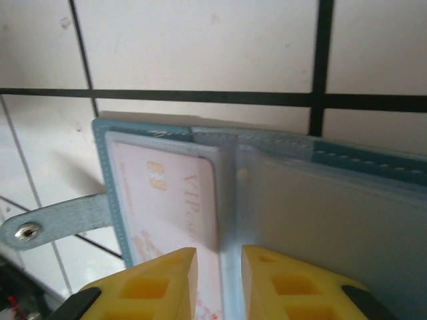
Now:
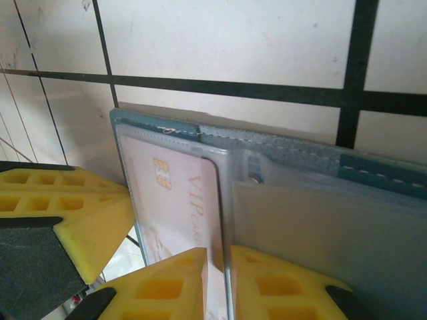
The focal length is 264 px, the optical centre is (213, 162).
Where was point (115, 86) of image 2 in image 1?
[97, 99]
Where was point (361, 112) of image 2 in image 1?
[326, 110]
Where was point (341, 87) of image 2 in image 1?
[309, 92]
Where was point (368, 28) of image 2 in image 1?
[326, 48]
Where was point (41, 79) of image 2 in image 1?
[3, 96]
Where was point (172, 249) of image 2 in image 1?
[164, 249]
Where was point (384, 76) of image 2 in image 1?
[340, 82]
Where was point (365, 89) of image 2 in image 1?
[327, 92]
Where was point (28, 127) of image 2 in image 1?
out of view
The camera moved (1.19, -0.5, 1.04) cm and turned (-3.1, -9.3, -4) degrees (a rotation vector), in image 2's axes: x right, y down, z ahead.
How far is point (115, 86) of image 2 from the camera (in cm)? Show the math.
Same point in image 1: (97, 99)
Lens distortion: small
With the camera's turn undone = (97, 99) rotated by (3.1, 9.3, 4) degrees = (149, 81)
Parallax in x = 149 - 115 = 34 px
Pixels from centre = 149 - 213 = -64 px
Depth = (focal length · move right - pixels from centre · move ahead) / parallax = (264 · 1.19 - (-64) · 1.04) / 34 = (314.16 - (-66.56)) / 34 = 380.72 / 34 = 11.2 cm
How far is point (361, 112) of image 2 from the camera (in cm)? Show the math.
Same point in image 1: (326, 110)
Lens distortion: small
With the camera's turn undone = (326, 110) rotated by (3.1, 9.3, 4) degrees = (387, 100)
Parallax in x = 387 - 361 = 26 px
Pixels from centre = 387 - 213 = 174 px
Depth = (focal length · move right - pixels from centre · move ahead) / parallax = (264 · 1.19 - 174 · 1.04) / 26 = (314.16 - 180.96) / 26 = 133.2 / 26 = 5.1 cm
